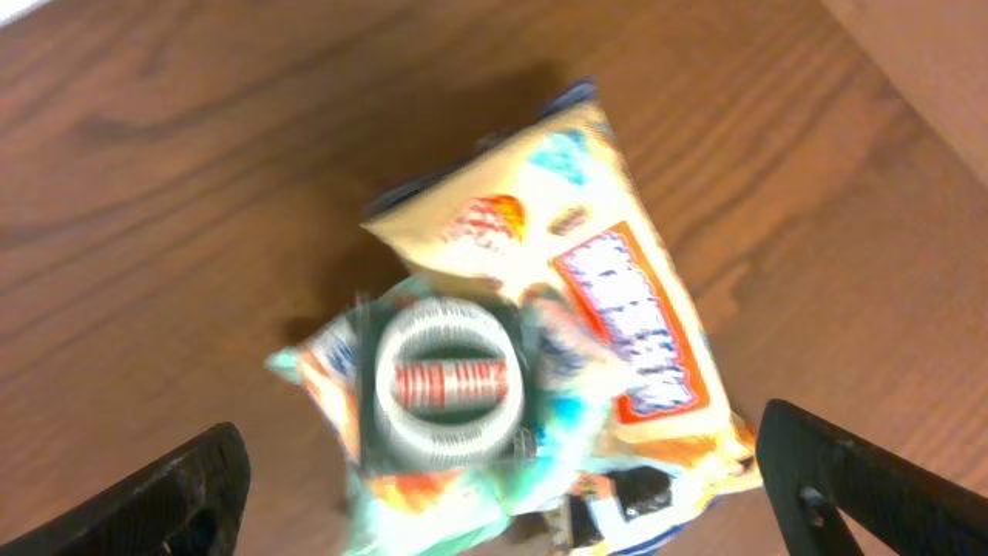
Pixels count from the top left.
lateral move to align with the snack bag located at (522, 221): Right 1.3cm
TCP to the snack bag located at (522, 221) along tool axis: 13.1cm
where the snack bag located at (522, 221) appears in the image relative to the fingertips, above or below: Above
